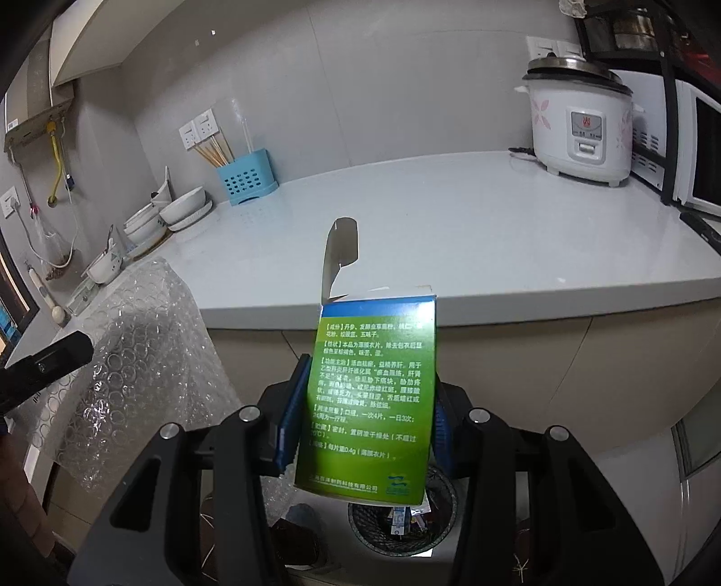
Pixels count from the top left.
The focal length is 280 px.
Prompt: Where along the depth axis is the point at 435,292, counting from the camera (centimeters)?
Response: 24.7 cm

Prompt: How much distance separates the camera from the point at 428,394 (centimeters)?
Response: 8.8 cm

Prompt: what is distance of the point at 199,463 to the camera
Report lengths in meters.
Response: 0.063 m

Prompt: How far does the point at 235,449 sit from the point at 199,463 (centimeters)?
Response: 1.6 cm

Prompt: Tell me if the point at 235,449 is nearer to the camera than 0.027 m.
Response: Nope

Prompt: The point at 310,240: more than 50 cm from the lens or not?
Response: Nope

